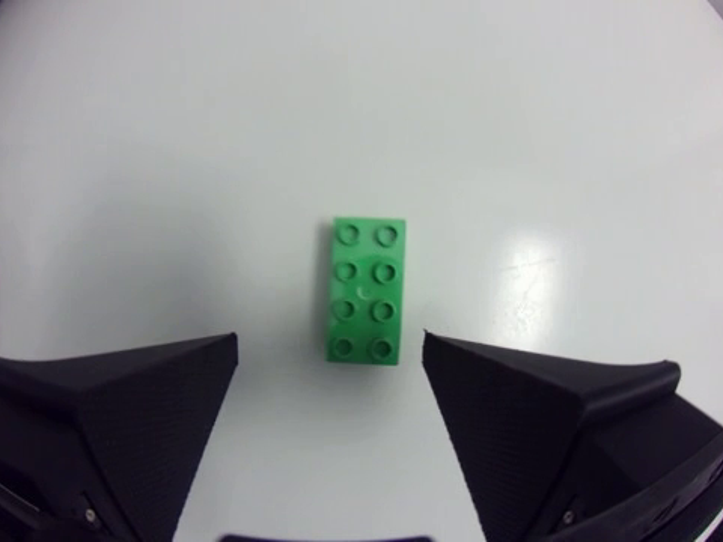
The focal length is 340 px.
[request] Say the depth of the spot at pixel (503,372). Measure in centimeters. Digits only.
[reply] 7.1
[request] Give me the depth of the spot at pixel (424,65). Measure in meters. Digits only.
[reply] 0.168
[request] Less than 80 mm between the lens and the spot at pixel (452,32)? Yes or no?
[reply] No.
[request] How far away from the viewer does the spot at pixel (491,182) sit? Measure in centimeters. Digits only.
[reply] 16.3
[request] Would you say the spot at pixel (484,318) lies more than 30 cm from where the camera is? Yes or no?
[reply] No.
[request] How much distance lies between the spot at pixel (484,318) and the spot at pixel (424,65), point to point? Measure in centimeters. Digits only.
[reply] 14.2
